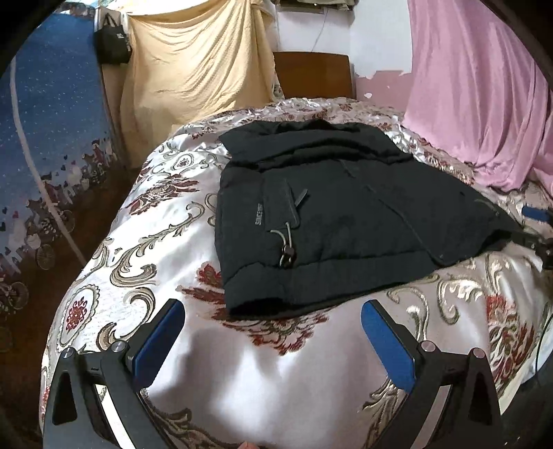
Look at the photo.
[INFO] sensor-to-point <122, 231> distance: 25.4 centimetres
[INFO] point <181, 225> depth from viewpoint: 26.2 centimetres
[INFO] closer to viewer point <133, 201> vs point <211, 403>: point <211, 403>
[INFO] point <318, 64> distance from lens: 138.6 centimetres
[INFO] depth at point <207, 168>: 44.6 centimetres
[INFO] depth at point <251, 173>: 39.2 centimetres
